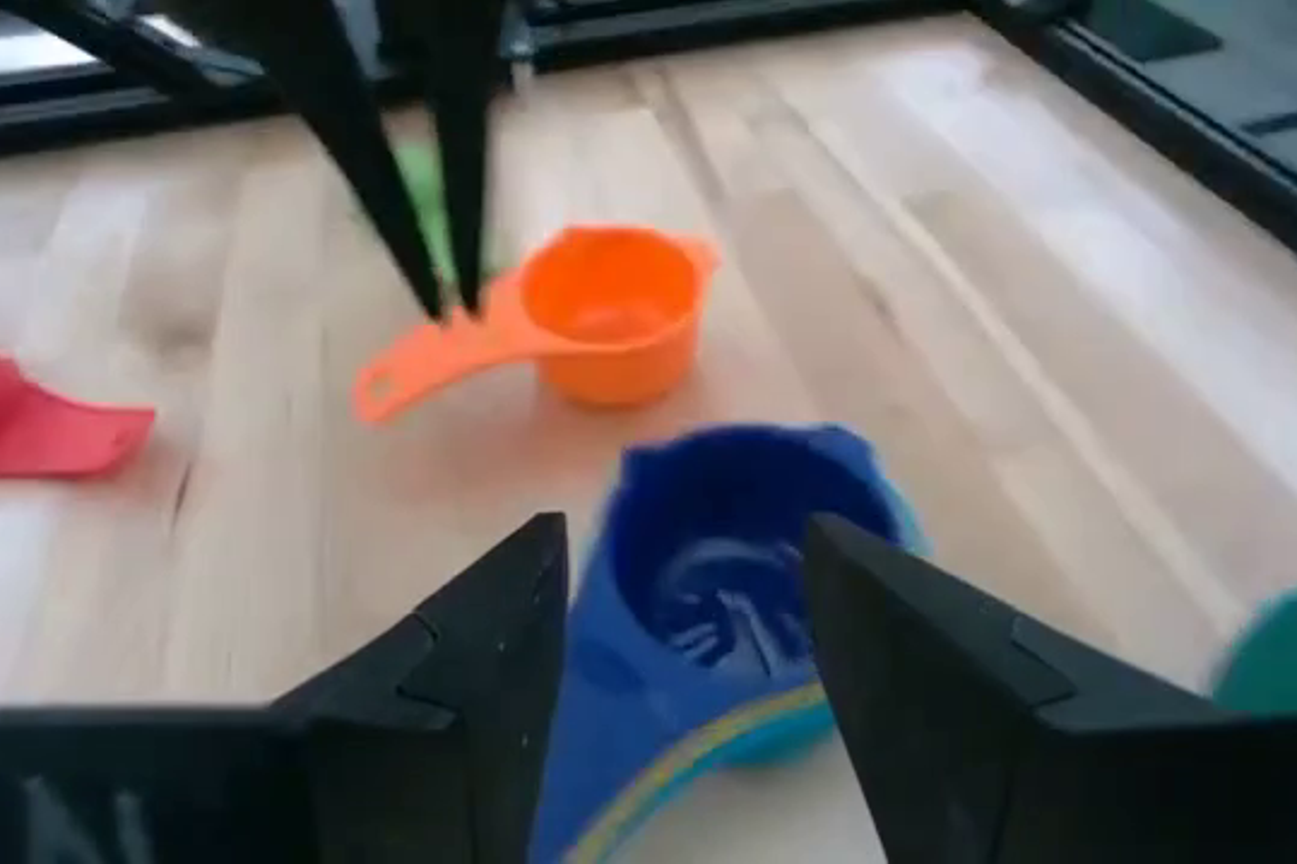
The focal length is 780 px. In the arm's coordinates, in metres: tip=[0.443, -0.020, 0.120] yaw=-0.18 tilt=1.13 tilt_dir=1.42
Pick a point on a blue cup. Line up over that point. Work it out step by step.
Blue cup: at (694, 696)
Going straight down, the gripper lands at: (685, 768)
Offset right in the image ≈ 0.003 m
Offset up in the image ≈ 0.015 m
Image right, in the arm's axes = (cos(yaw), sin(yaw)) = (cos(-0.18), sin(-0.18)) = (0.984, -0.179)
Image up, in the arm's axes = (-sin(yaw), cos(yaw)) = (0.179, 0.984)
Move = offset right × image right + offset up × image up = 0.003 × (0.984, -0.179) + 0.015 × (0.179, 0.984) = (0.006, 0.014) m
Target = tip + move = (0.443, -0.020) + (0.006, 0.014) = (0.449, -0.006) m
Distance to move = √(0.006² + 0.014²) = 0.015 m
Lined up before moving (within 0.02 m)? 0.015 < 0.02, so yes
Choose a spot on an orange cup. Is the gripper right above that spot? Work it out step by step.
Orange cup: at (593, 311)
Going straight down, the gripper lands at: (685, 768)
Offset right in the image ≈ -0.027 m
Offset up in the image ≈ 0.196 m
Image right, in the arm's axes = (cos(yaw), sin(yaw)) = (cos(-0.18), sin(-0.18)) = (0.984, -0.179)
Image up, in the arm's axes = (-sin(yaw), cos(yaw)) = (0.179, 0.984)
Move = offset right × image right + offset up × image up = -0.027 × (0.984, -0.179) + 0.196 × (0.179, 0.984) = (0.009, 0.198) m
Target = tip + move = (0.443, -0.020) + (0.009, 0.198) = (0.452, 0.178) m
Distance to move = √(0.009² + 0.198²) = 0.198 m
Lined up (within 0.02 m)? 0.198 ≥ 0.02, so no
